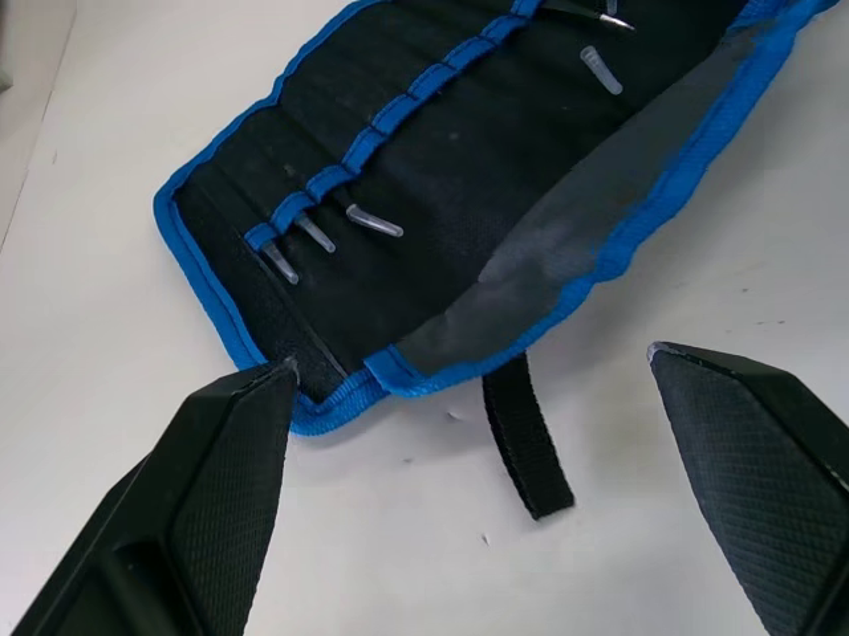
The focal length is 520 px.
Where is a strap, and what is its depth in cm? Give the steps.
Location: (529, 441)
Edge pixels: (498, 448), (548, 431)
Span in the image = sqrt((548 - 498)**2 + (448 - 431)**2) = 53 px
True span ~ 1.3 cm
Depth = focal length * true span / span in the image = 520 * 1.3 / 53 = 12.8 cm
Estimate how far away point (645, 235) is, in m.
0.121
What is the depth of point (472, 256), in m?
0.153
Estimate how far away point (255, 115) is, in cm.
21.1
